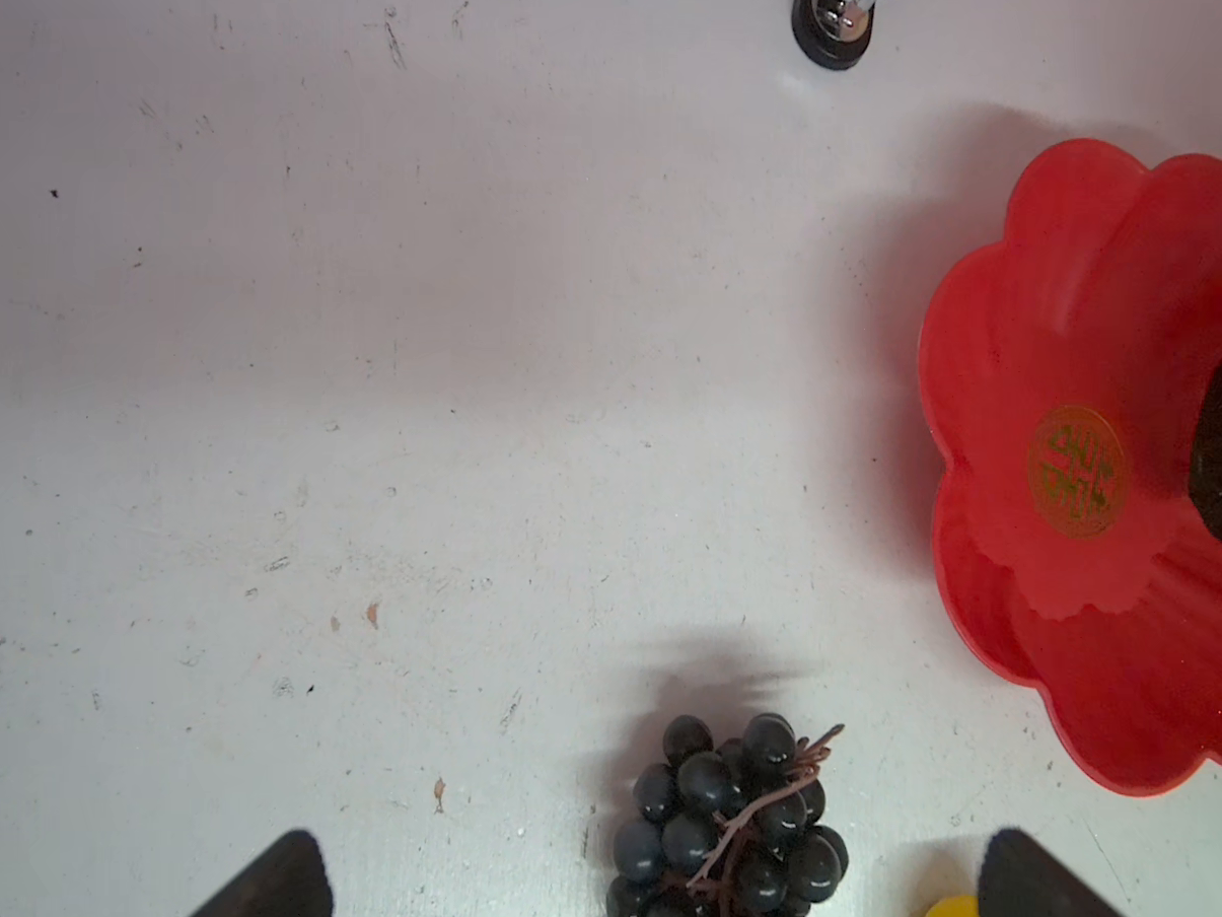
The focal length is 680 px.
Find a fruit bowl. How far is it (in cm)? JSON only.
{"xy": [1169, 647], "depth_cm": 32.0}
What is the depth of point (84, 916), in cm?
21.1
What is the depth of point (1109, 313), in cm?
33.3
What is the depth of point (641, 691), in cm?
26.4
